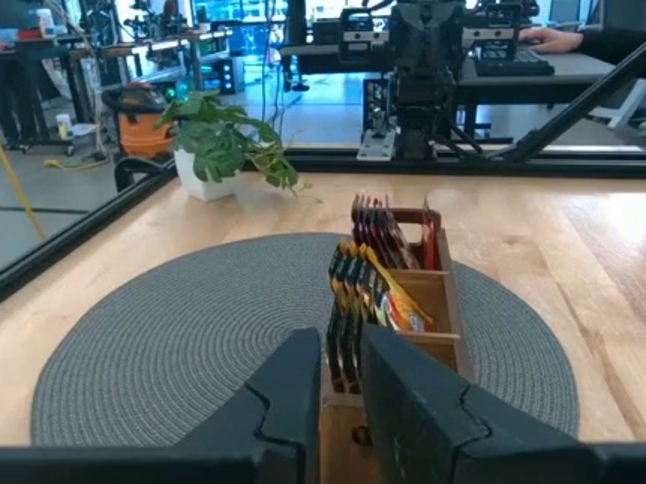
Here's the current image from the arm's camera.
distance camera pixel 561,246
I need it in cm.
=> 49.1 cm.
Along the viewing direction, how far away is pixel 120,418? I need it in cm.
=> 28.4 cm.
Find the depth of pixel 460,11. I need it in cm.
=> 49.5 cm.
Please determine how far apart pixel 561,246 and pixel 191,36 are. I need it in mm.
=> 3665 mm.
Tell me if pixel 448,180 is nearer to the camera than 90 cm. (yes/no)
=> Yes.
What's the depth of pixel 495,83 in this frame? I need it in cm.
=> 108.5 cm.
